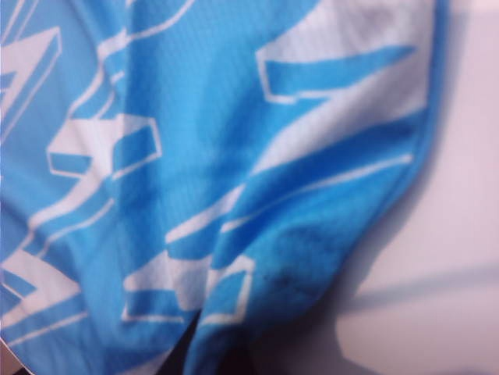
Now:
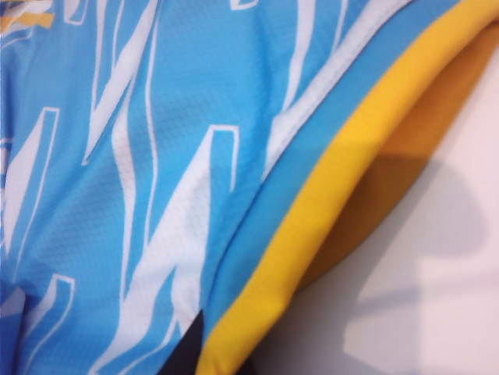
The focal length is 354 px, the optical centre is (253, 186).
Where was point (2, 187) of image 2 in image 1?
out of view
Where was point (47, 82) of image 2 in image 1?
out of view
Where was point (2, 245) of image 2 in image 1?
out of view
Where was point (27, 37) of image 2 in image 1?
out of view
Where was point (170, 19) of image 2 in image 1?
out of view
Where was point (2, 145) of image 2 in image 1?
out of view
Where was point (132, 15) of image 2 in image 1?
out of view
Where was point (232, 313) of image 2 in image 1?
moved
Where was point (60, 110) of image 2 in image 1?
out of view
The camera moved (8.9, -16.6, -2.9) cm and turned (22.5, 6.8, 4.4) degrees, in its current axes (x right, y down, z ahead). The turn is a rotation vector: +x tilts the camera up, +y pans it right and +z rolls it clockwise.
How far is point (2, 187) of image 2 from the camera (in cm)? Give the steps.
Match in image 1: out of view, so can't triangulate
Estimated depth ≈ 19.4 cm
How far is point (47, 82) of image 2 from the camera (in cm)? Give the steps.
Match in image 1: out of view, so can't triangulate
Estimated depth ≈ 20.0 cm
